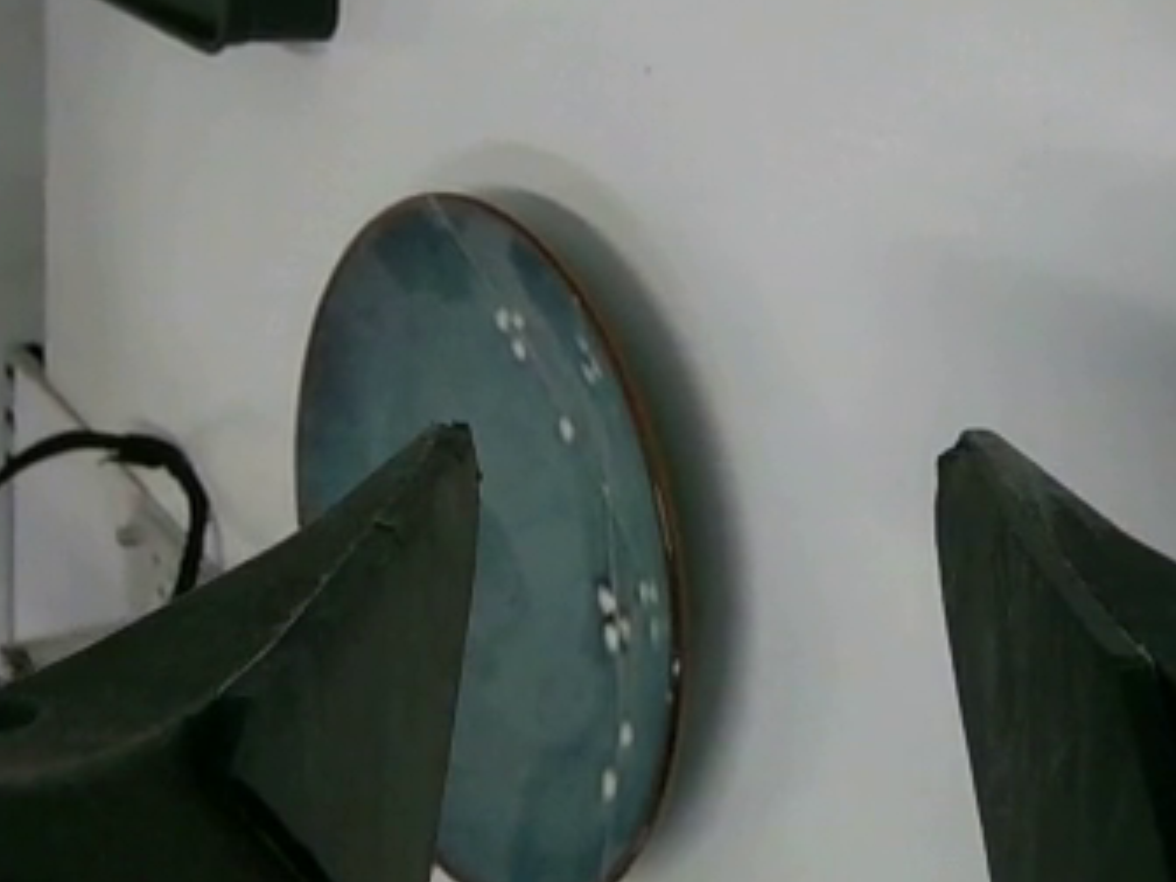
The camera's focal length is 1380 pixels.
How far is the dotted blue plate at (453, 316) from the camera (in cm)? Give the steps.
Physical size ≈ 20.2 cm
Opposite edges: (375, 222), (630, 859)
Apparent size = √((630 - 375)² + (859 - 222)²) = 686 px
Distance from the camera = focal length · physical size / apparent size = 1380 · 20.2 / 686 = 40.6 cm
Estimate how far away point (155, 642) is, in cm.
8.8
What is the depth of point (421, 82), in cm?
45.6
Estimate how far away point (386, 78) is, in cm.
47.3
